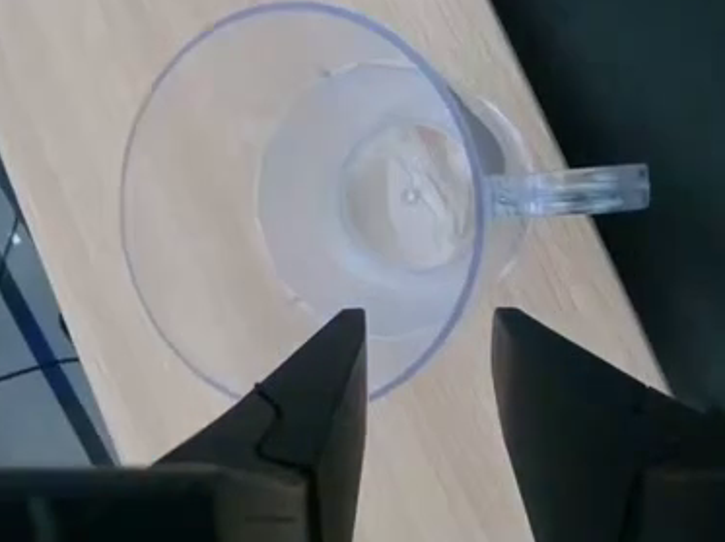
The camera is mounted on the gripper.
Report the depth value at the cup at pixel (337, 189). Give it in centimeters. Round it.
Estimated at 20 centimeters.
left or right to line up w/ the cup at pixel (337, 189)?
Easy: left.
